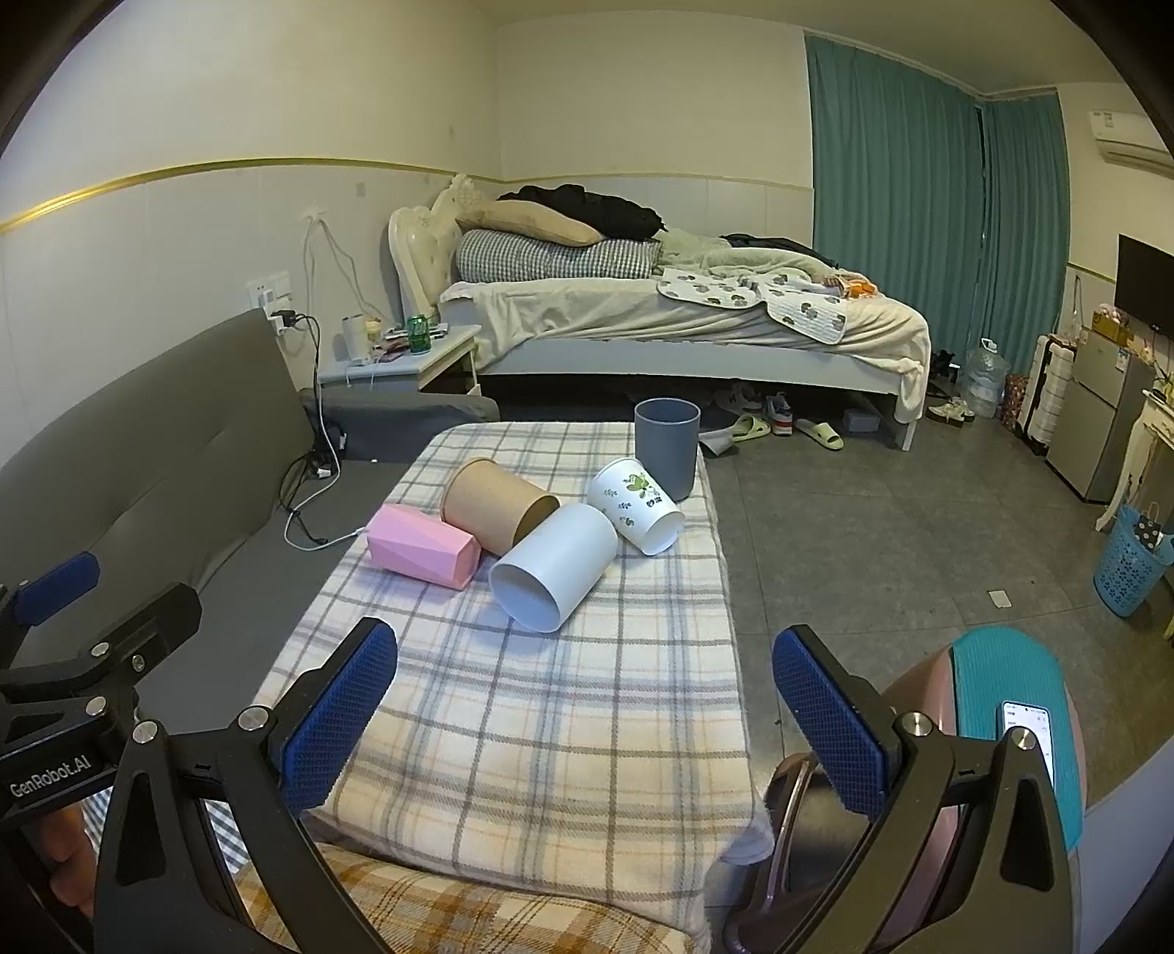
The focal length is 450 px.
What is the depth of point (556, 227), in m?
1.586
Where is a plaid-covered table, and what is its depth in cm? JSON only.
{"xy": [529, 734], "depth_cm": 28.0}
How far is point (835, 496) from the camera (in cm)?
135.8
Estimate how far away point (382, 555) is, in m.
0.396
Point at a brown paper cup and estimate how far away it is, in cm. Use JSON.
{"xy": [500, 512], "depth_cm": 39.5}
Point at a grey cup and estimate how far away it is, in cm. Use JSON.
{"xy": [666, 445], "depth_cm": 46.0}
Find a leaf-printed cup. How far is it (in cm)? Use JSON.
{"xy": [637, 505], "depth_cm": 41.7}
